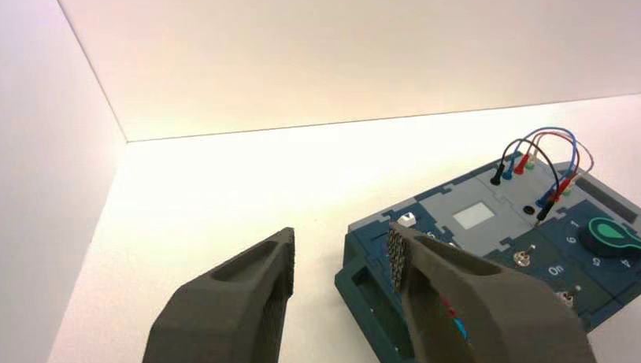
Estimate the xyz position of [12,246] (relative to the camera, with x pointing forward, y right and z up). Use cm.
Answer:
(36.1, -33.1, -7.0)

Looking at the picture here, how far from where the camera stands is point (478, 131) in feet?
2.23

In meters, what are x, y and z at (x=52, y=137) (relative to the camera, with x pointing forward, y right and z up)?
(0.438, -0.349, 0.058)

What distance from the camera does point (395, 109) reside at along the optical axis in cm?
70.3

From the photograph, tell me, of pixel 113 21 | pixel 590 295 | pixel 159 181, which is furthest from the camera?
pixel 159 181

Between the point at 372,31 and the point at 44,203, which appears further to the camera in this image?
the point at 372,31

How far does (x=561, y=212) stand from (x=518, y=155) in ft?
0.35

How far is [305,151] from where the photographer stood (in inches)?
25.29

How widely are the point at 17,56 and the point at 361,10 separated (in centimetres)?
46.7

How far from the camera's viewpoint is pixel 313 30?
564mm

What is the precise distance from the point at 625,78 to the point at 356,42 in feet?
2.04

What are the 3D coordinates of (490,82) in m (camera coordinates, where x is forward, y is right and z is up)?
(0.692, 0.347, 0.203)

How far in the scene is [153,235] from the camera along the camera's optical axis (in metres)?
0.52

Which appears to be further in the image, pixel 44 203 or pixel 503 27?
pixel 503 27

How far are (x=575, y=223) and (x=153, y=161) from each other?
66.3 cm

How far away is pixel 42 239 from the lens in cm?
40.6

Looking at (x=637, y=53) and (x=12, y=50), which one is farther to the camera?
(x=637, y=53)

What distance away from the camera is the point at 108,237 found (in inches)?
20.17

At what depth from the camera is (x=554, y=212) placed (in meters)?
0.43

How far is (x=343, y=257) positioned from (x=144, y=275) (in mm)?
277

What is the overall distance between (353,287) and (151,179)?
418 mm

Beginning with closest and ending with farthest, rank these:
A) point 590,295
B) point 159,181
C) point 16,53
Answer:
point 590,295 < point 16,53 < point 159,181

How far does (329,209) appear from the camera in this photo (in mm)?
547
